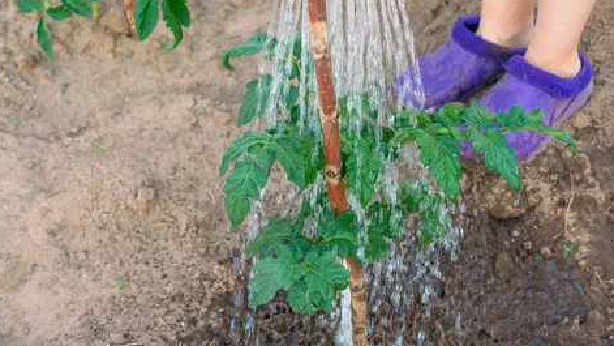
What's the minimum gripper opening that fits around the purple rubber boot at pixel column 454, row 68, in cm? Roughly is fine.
about 10 cm
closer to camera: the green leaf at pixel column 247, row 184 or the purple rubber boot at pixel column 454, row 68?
the green leaf
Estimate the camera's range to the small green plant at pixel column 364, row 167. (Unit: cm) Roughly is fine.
about 148 cm
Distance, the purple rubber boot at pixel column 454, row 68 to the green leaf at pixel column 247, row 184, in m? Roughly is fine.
about 0.67 m
